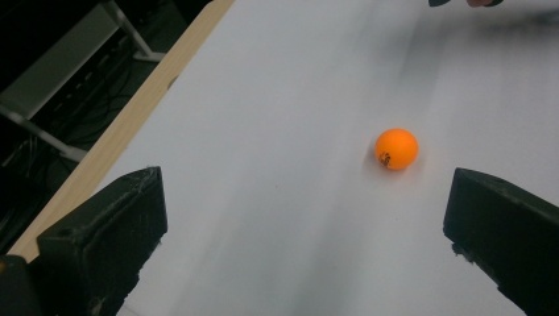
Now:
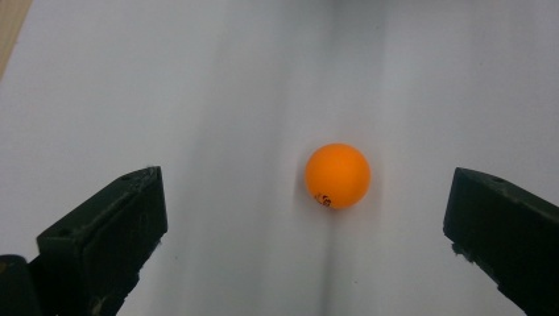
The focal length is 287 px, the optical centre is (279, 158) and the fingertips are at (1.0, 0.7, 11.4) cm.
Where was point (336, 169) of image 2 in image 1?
[397, 140]
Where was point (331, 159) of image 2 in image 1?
[395, 135]
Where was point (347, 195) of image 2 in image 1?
[401, 158]
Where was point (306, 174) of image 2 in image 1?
[376, 143]
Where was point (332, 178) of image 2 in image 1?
[394, 144]
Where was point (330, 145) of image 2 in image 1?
[394, 129]
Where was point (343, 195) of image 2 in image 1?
[399, 157]
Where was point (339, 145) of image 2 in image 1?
[400, 129]
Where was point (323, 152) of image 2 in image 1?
[389, 131]
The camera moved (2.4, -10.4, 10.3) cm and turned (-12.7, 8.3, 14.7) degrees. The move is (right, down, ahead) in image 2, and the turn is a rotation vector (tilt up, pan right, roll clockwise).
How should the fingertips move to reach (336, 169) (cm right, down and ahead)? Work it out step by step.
Match in image 1: (397, 140)
Lens distortion: small
Corrected for the turn = (397, 140) rotated by (12.7, -8.3, -14.7) degrees = (339, 52)
Shift in y = 52 − 169 = -117 px
Pixels from centre = 52 − 158 = -106 px
Depth = (focal length × move down − pixels from centre × move ahead) ÷ shift = (287 × (-10.4) − (-106) × 10.3) ÷ (-117) = (-2984.8 − (-1091.8)) ÷ (-117) = -1893 ÷ (-117) = 16.2 cm
Right of the camera = (x − centre x) × depth ÷ focal length = (336 − 279) × 16.2 ÷ 287 = 3.2 cm
Down from the camera = (y − centre y) × depth ÷ focal length = (169 − 158) × 16.2 ÷ 287 = 0.6 cm
Offset = (right, down, depth) − fingertips = (3.2, 0.6, 16.2) − (1.0, 0.7, 11.4) = (2.2, -0.1, 4.8) cm
Would the fingertips close on that exact spot? no
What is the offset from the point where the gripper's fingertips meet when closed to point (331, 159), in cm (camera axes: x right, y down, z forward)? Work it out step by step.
Match in image 1: (395, 135)
Lens distortion: small
Corrected for the turn = (395, 135) rotated by (12.7, -8.3, -14.7) degrees = (336, 48)
Shift in y = 48 − 159 = -111 px
Pixels from centre = 48 − 158 = -110 px
Depth = (focal length × move down − pixels from centre × move ahead) ÷ shift = (287 × (-10.4) − (-110) × 10.3) ÷ (-111) = (-2984.8 − (-1133)) ÷ (-111) = -1851.8 ÷ (-111) = 16.7 cm
Right of the camera = (x − centre x) × depth ÷ focal length = (331 − 279) × 16.7 ÷ 287 = 3.0 cm
Down from the camera = (y − centre y) × depth ÷ focal length = (159 − 158) × 16.7 ÷ 287 = 0.1 cm
Offset = (right, down, depth) − fingertips = (3.0, 0.1, 16.7) − (1.0, 0.7, 11.4) = (2.0, -0.6, 5.3) cm
Would the fingertips close on that exact spot? no
